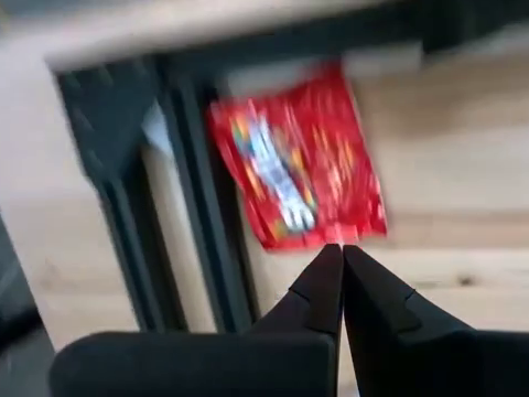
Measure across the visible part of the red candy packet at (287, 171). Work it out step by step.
Physical size ~ 6.4 cm
Endpoints: (239, 186), (363, 148)
Apparent size = sqrt((363 - 239)**2 + (186 - 148)**2) = 130 px
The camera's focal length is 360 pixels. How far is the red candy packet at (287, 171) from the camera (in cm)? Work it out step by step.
Depth = focal length * physical size / apparent size = 360 * 6.4 / 130 = 17.7 cm
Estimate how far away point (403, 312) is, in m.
0.066
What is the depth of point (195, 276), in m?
0.218
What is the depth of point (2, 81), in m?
0.212
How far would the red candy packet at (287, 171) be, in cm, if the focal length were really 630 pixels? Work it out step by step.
Depth = focal length * physical size / apparent size = 630 * 6.4 / 130 = 31.0 cm
